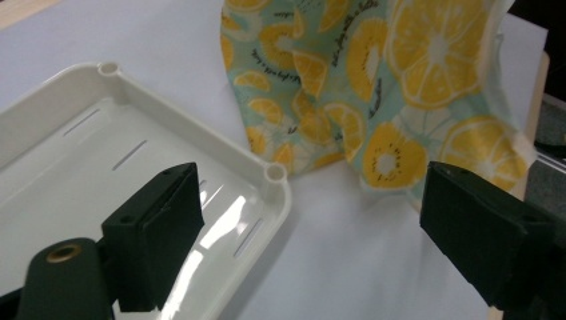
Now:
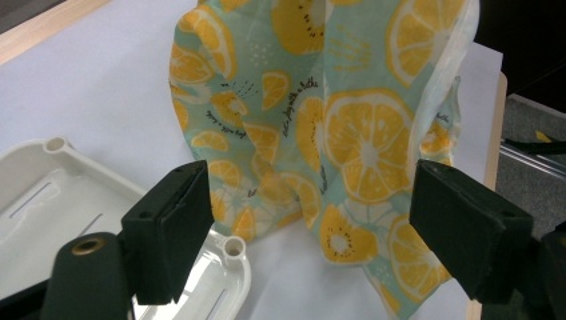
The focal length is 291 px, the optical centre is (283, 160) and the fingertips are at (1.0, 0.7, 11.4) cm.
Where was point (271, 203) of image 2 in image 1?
[310, 141]
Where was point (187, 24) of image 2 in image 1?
out of view
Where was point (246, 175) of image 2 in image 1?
[287, 114]
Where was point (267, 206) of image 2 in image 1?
[306, 143]
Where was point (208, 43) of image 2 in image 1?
out of view
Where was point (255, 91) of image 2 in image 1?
[317, 3]
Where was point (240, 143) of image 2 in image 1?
[282, 85]
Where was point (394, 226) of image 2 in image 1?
[449, 136]
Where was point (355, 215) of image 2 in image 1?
[410, 125]
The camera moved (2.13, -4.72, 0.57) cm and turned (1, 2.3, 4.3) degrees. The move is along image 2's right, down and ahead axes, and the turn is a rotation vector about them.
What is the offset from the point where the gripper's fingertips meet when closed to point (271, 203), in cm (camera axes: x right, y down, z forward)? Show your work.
Same point in image 1: (310, 141)
Lens distortion: small
Without the rotation = (310, 141) rotated by (-1, -2.3, -4.3) degrees = (297, 145)
Shift in y = 145 - 203 = -58 px
Pixels from centre = 145 - 160 = -15 px
Depth = (focal length * move down - pixels from centre * move ahead) / shift = (291 * (-4.72) - (-15) * 0.57) / (-58) = (-1373.52 - (-8.55)) / (-58) = -1364.97 / (-58) = 23.5 cm
Right of the camera = (x - centre x) * depth / focal length = (271 - 283) * 23.5 / 291 = -1.0 cm
Down from the camera = (y - centre y) * depth / focal length = (203 - 160) * 23.5 / 291 = 3.5 cm
From the fingertips = (right, down, depth) - fingertips = (-1.0, 3.5, 23.5) - (1.0, 0.7, 11.4) = (-2.0, 2.8, 12.1) cm
Would the fingertips close on that exact spot? no
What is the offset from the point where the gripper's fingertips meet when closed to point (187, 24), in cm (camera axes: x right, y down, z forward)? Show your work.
Same point in image 1: out of view, so can't triangulate
Estimated depth ~ 15.8 cm
Right of the camera = (x - centre x) * depth / focal length = (187 - 283) * 15.8 / 291 = -5.2 cm
Down from the camera = (y - centre y) * depth / focal length = (24 - 160) * 15.8 / 291 = -7.4 cm
From the fingertips = (right, down, depth) - fingertips = (-5.2, -7.4, 15.8) - (1.0, 0.7, 11.4) = (-6.2, -8.1, 4.4) cm
Would the fingertips close on that exact spot? no
